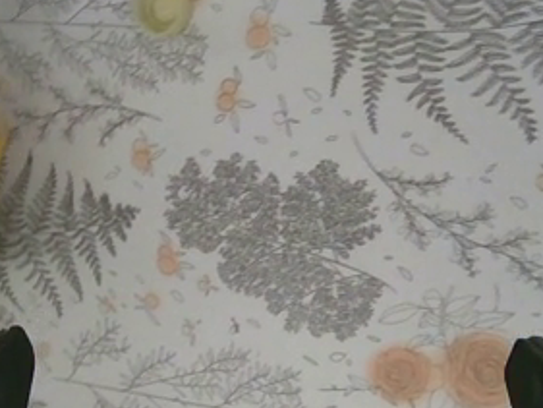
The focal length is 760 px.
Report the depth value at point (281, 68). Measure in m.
0.383 m.
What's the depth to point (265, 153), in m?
0.391 m.
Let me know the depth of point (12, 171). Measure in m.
0.463 m.
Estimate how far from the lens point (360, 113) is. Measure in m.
0.368 m.
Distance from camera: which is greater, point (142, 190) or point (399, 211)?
Point (142, 190).
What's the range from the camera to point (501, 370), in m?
0.351 m.
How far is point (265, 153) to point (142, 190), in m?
0.079 m.
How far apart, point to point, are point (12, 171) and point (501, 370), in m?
0.303 m.
